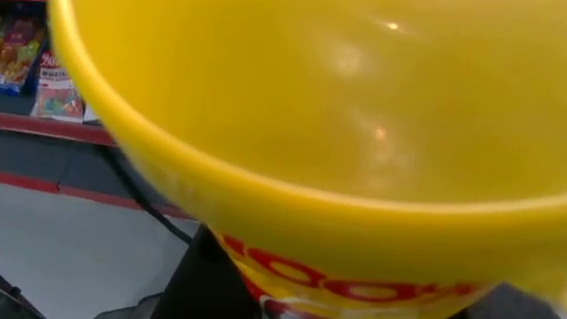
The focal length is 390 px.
distance camera pixel (x=67, y=286)
Answer in m. Reply in plain English. Answer: It's about 1.23 m away.
Is pixel (x=59, y=225) further away from the camera than pixel (x=1, y=288)? Answer: Yes
Distance from pixel (x=1, y=288) to pixel (x=67, y=286) in m? Reply in plain English. Answer: Estimated: 0.92 m.
Depth to pixel (x=90, y=199), please. Answer in m. Reply in plain English. Answer: Pixel (x=90, y=199) sits about 1.32 m away.
Report the depth value at pixel (x=56, y=178). Answer in m. Reply in plain English. Answer: Roughly 1.26 m from the viewpoint.
Estimate how far from the lens pixel (x=69, y=308) is. Answer in m. Reply in plain English. Answer: Depth: 1.20 m.
What's the spatial distance between pixel (x=90, y=199) and pixel (x=56, y=178) in m? Reply in plain English. Answer: About 0.12 m, straight-line.
What's the distance to pixel (x=84, y=211) from the camera position in m? Reply in plain English. Answer: Pixel (x=84, y=211) sits about 1.30 m away.
